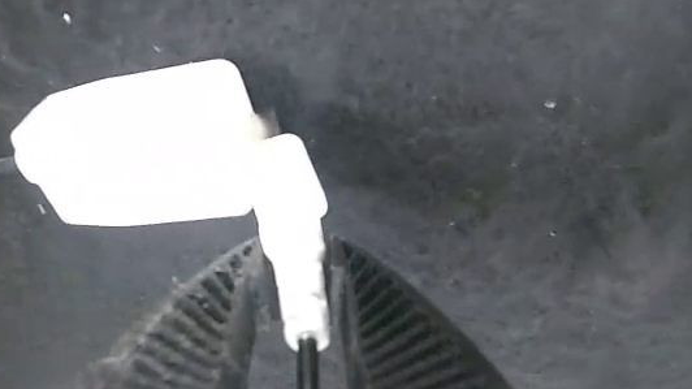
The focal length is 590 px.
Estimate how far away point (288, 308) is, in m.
0.120
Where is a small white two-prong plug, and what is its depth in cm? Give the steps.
Location: (290, 211)
Edge pixels: (261, 243), (324, 241)
Apparent span = √((324 − 261)² + (243 − 241)²) = 63 px
Real span ≈ 1.3 cm
Distance from the camera = focal length × real span / apparent span = 590 × 1.3 / 63 = 12.2 cm
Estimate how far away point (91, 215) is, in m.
0.135
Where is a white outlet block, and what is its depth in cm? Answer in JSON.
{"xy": [138, 145], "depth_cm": 12.6}
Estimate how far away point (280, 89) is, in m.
0.128
